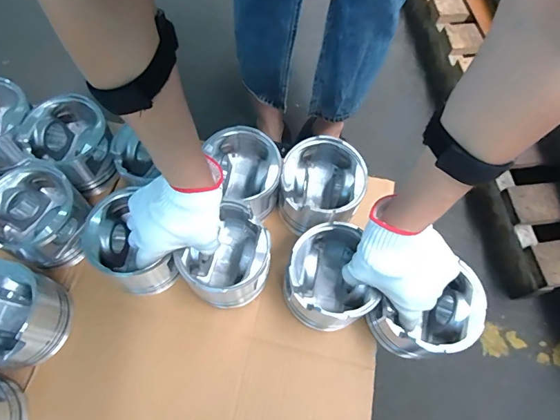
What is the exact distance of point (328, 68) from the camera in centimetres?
58.8

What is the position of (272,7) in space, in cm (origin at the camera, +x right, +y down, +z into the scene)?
(-1.1, -26.9, 52.1)

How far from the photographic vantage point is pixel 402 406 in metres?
0.739

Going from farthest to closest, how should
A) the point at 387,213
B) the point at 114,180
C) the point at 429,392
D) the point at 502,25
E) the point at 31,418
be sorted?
the point at 429,392 → the point at 114,180 → the point at 31,418 → the point at 387,213 → the point at 502,25

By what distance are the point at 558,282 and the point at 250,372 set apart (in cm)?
58.8

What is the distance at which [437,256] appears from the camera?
1.356 ft

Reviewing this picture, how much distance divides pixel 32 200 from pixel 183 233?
24.6 centimetres

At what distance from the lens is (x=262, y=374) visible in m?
0.484

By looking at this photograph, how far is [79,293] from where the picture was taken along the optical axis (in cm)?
50.2

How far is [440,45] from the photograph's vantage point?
1006 millimetres

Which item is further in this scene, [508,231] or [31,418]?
[508,231]

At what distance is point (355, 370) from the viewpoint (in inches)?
19.46

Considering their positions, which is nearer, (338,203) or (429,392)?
(338,203)

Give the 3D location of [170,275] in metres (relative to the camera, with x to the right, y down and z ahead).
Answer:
(-0.138, 0.082, 0.488)

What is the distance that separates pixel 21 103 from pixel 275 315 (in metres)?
0.453

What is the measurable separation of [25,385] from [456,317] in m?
0.507

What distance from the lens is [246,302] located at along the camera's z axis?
1.660ft

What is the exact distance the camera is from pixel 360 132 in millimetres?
1005

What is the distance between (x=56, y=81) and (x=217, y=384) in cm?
148.5

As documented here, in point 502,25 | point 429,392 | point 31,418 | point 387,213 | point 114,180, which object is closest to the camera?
point 502,25

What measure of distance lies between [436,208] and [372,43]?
32.6cm

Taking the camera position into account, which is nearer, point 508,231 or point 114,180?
point 114,180

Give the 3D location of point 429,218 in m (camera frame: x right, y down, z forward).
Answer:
(0.132, 0.008, 0.352)
